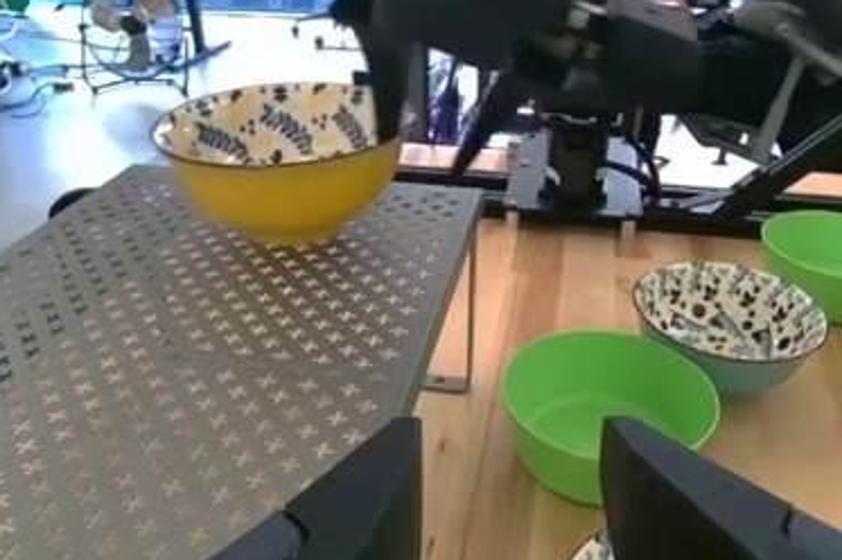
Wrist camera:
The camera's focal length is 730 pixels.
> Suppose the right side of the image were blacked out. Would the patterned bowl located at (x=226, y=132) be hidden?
No
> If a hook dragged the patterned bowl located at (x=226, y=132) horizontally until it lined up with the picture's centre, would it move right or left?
Right
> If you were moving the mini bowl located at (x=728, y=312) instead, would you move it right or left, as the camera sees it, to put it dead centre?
Left
